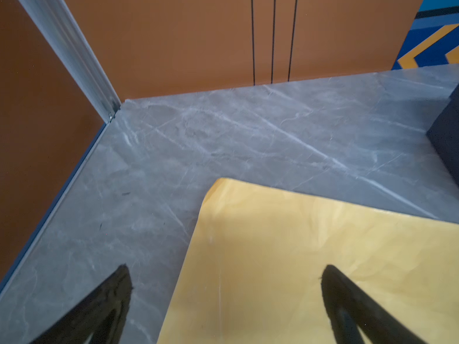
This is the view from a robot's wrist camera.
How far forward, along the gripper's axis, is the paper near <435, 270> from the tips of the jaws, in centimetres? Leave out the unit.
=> 5.2
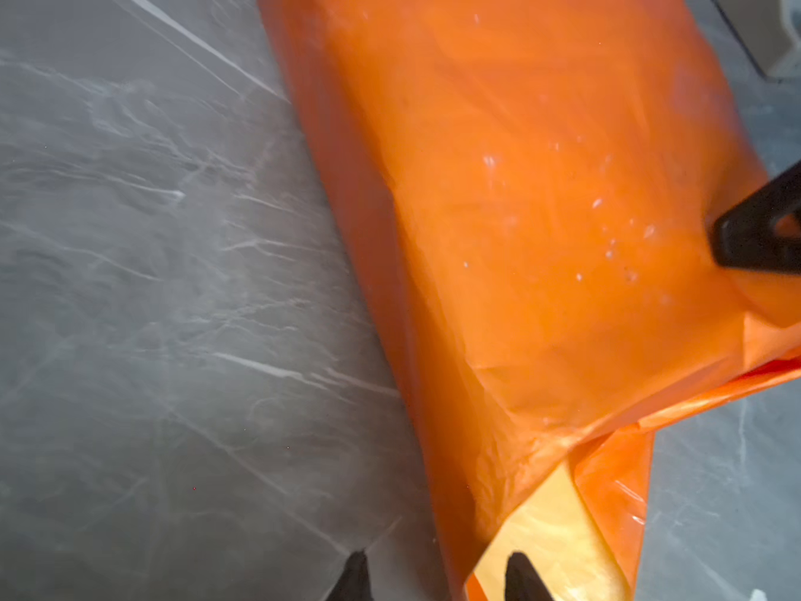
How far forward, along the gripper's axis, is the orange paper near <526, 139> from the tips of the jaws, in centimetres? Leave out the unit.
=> 6.7
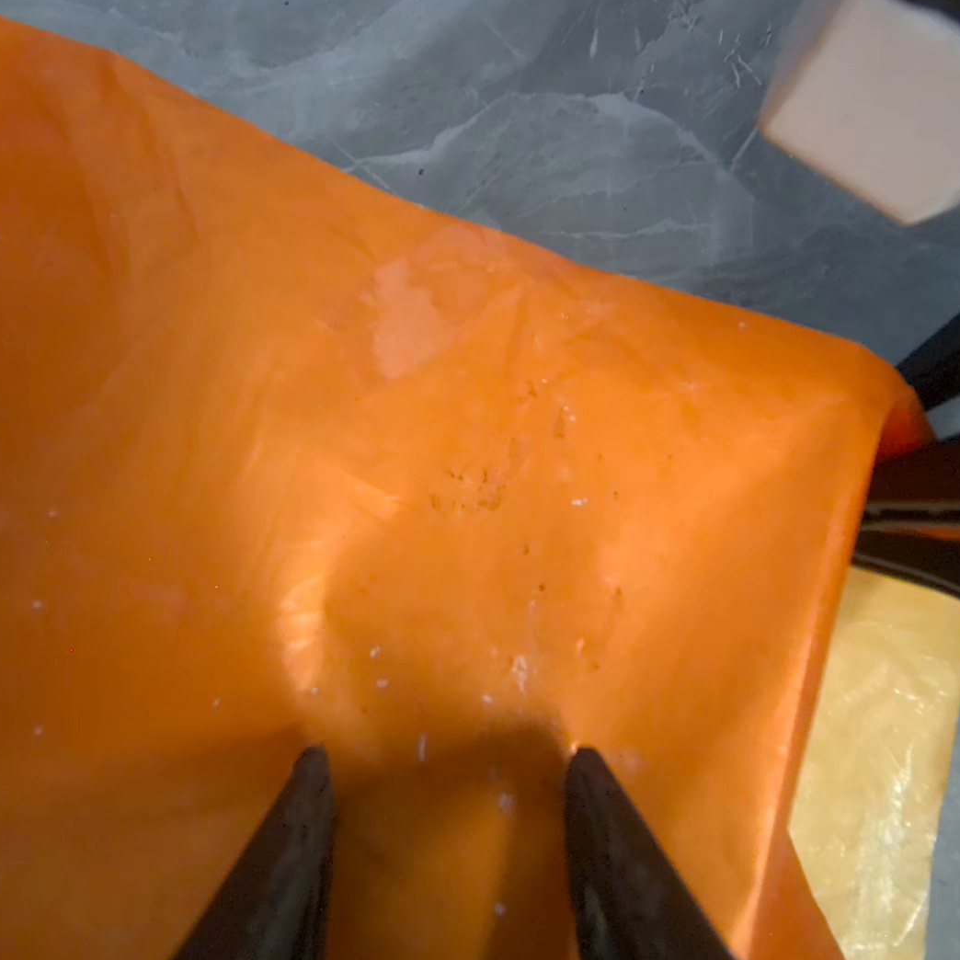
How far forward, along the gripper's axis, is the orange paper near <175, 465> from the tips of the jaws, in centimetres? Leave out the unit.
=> 3.4
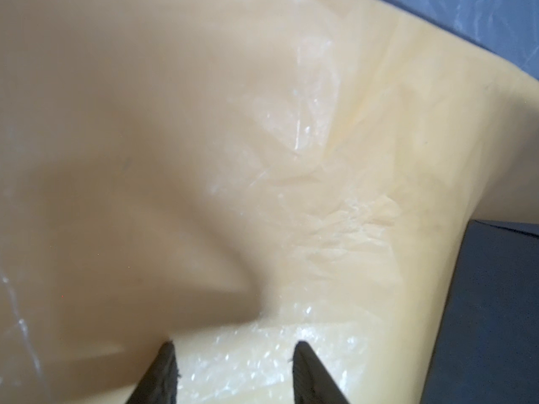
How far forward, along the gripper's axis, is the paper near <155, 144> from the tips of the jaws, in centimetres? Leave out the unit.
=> 2.0
